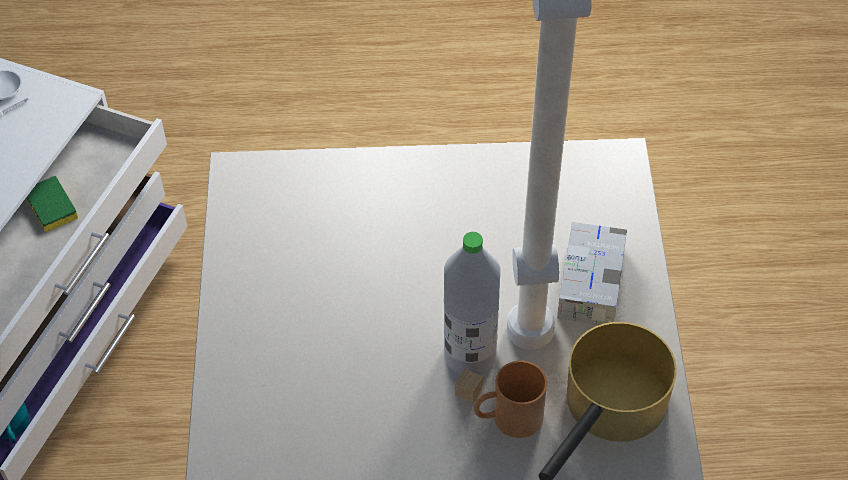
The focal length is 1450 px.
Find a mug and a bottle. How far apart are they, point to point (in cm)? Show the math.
Mug: pixel (517, 389), depth ≈ 235.7 cm
Bottle: pixel (471, 307), depth ≈ 224.5 cm
Difference across the image ≈ 15.9 cm
Depth difference = 235.7 − 224.5 = 11.2 cm
Total distance = √(difference across the image² + depth difference²) = √(15.9² + 11.2²) = 19.4 cm
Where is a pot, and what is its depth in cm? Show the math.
Position in the image: (615, 387)
Edge pixels: (567, 396), (661, 421)
Size in pixels = √((661 − 567)² + (421 − 396)²) = 97 px
Real size ≈ 15.3 cm
Depth = focal length × real size / size in pixels = 1450 × 15.3 / 97 = 228.7 cm
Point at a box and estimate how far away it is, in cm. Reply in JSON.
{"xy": [592, 273], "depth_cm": 245.3}
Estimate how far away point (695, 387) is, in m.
3.25
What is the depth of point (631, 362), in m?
2.41
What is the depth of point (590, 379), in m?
2.39
